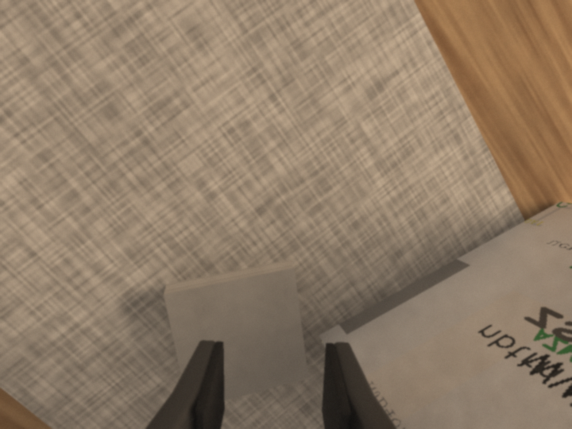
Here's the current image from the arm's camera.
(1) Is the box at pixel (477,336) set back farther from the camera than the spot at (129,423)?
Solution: no
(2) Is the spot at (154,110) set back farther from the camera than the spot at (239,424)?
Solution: no
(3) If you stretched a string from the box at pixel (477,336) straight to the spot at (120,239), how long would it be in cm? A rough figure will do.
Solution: 12 centimeters
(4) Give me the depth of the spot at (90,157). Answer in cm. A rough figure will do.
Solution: 12 centimeters
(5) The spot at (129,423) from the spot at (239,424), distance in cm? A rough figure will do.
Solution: 4 centimeters
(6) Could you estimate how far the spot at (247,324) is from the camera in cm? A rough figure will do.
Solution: 13 centimeters
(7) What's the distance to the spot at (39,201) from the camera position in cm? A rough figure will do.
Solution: 12 centimeters
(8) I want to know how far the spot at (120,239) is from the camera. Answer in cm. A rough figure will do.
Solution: 13 centimeters
